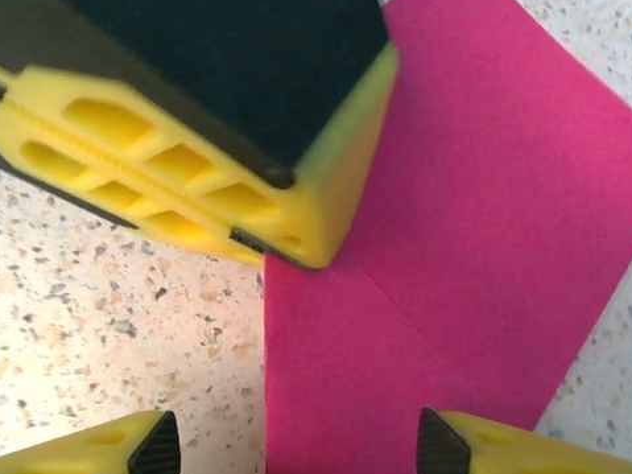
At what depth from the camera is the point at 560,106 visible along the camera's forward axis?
0.169 meters

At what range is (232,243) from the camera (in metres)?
0.094

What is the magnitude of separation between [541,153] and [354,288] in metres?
0.075

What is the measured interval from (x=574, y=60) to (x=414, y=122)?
0.217 ft

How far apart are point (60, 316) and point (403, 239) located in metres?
0.091

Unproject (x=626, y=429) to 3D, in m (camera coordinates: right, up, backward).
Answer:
(0.079, -0.049, -0.133)

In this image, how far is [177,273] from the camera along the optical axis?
13.4cm

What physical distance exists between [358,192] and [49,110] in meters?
0.056

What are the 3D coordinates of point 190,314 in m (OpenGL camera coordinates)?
(-0.032, -0.020, -0.130)

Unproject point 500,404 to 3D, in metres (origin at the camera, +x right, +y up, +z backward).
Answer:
(0.046, -0.042, -0.130)

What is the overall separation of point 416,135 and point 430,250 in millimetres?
37

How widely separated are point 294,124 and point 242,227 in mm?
24

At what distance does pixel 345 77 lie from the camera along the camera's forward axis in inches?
2.98

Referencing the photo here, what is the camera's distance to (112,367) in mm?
122

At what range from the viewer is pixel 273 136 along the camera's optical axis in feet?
0.206

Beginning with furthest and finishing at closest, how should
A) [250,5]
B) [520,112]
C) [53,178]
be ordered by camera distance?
1. [520,112]
2. [53,178]
3. [250,5]

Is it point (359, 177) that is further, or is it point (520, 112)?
point (520, 112)

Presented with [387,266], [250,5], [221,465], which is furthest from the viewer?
[387,266]

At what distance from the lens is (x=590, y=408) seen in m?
0.134

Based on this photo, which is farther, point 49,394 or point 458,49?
point 458,49

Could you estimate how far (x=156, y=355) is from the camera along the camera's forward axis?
0.409ft

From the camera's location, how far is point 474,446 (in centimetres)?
7.4

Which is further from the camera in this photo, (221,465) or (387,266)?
(387,266)
